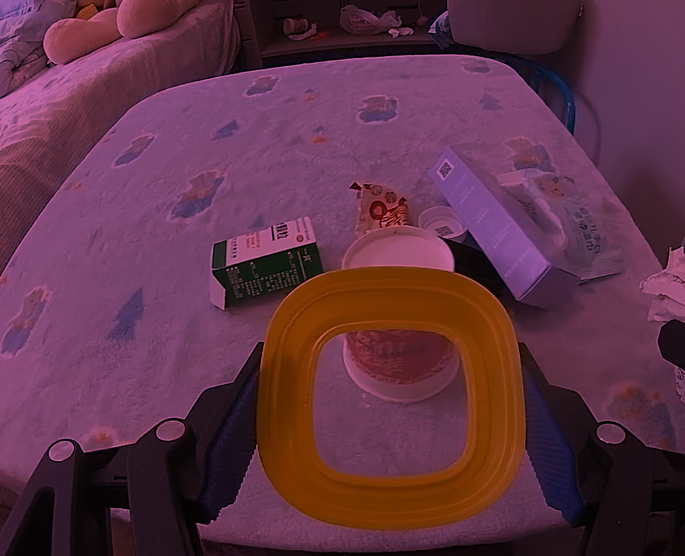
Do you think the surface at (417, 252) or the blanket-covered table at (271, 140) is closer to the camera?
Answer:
the surface at (417, 252)
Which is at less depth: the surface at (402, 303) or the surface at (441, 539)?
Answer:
the surface at (402, 303)
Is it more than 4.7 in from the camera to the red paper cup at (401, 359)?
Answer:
yes
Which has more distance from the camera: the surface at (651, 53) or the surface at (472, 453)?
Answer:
the surface at (651, 53)
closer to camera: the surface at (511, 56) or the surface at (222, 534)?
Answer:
the surface at (222, 534)
